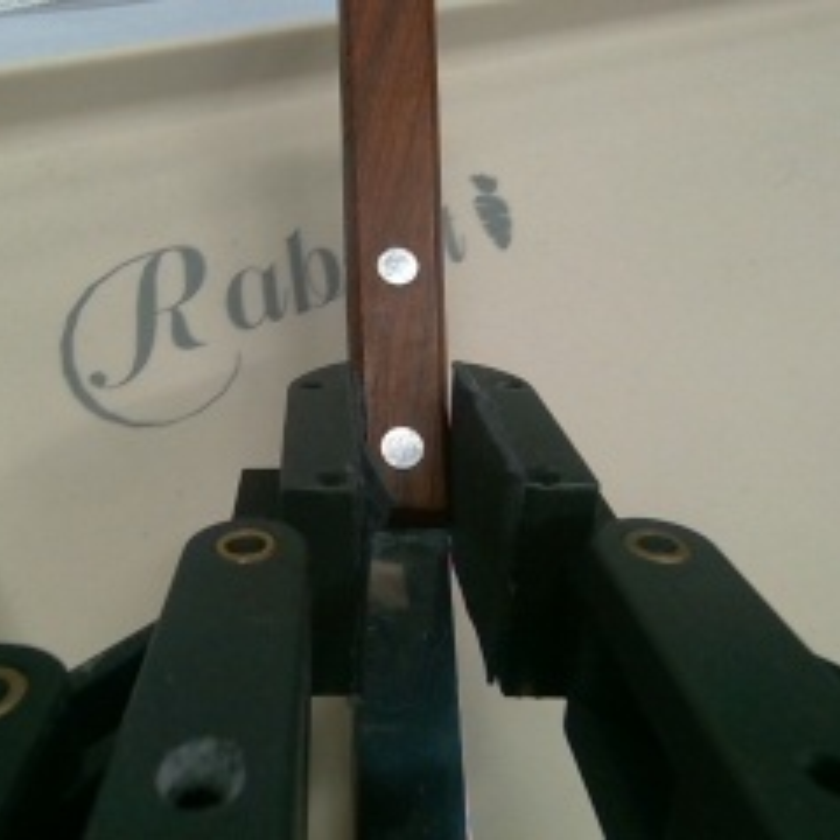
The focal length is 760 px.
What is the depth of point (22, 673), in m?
0.060
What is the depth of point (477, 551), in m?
0.087
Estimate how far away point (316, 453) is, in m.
0.083
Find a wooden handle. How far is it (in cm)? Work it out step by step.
Position in the image: (390, 64)
Edges: (349, 261), (440, 258)
Apparent span = √((440 - 349)² + (261 - 258)²) = 91 px
True span ≈ 1.2 cm
Depth = focal length · true span / apparent span = 760 · 1.2 / 91 = 10.0 cm
